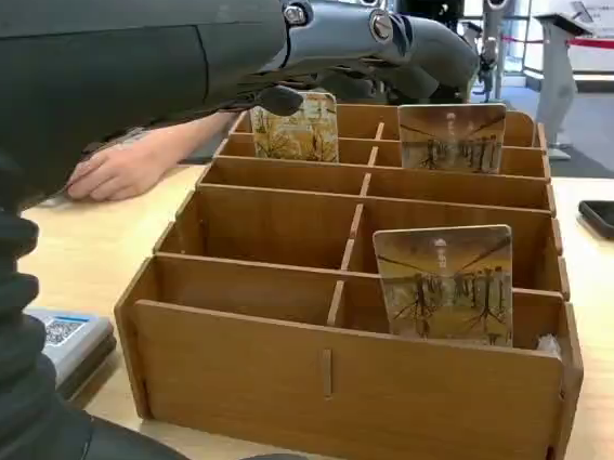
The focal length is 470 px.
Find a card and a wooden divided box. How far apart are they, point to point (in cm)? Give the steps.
Card: pixel (443, 264), depth ≈ 18.4 cm
Wooden divided box: pixel (268, 362), depth ≈ 20.3 cm
Offset in the image plane ≈ 8.4 cm
Depth offset = 20.3 - 18.4 = 1.9 cm
Total distance = sqrt(offset in the image plane^2 + depth offset^2) = sqrt(8.4^2 + 1.9^2) = 8.6 cm
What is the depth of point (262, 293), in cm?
22.2
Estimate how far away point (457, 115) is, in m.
0.234
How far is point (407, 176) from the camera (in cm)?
25.7
